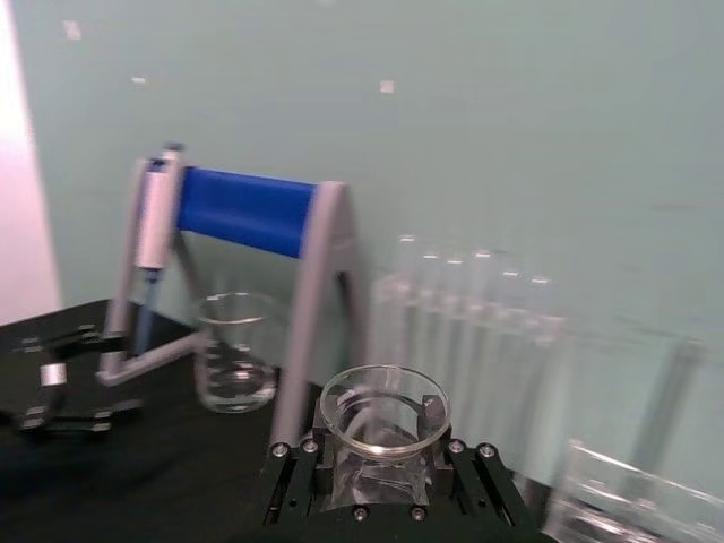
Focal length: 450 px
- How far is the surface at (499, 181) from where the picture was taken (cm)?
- 38.7 centimetres.
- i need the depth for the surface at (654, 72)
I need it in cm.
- 30.8 centimetres.
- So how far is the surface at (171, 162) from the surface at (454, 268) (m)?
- 0.314 metres.
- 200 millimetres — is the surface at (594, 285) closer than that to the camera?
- No.
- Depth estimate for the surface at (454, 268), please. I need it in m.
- 0.372 metres.
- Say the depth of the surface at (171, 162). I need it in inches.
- 18.4 inches.
